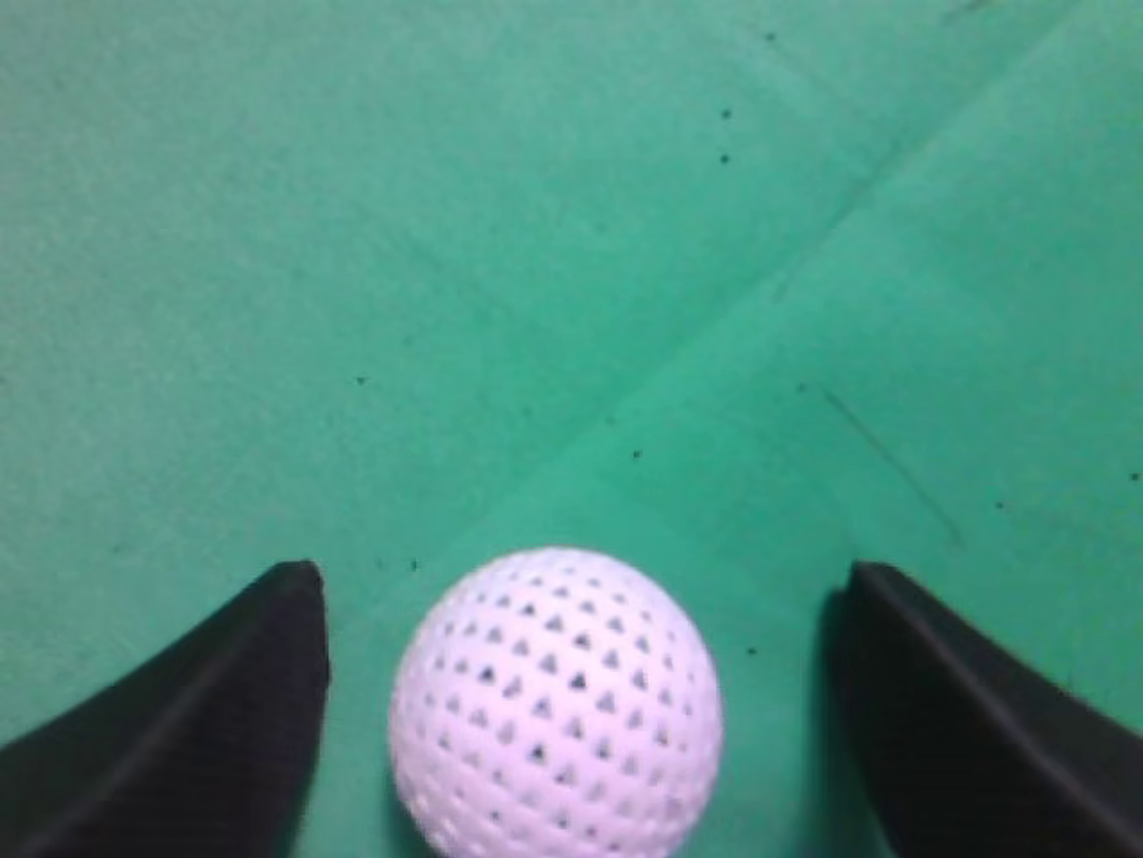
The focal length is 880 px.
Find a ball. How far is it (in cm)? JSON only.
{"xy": [558, 701], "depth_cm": 9.2}
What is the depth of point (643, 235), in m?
0.130
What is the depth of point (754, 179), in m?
0.130
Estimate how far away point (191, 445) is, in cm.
13.0
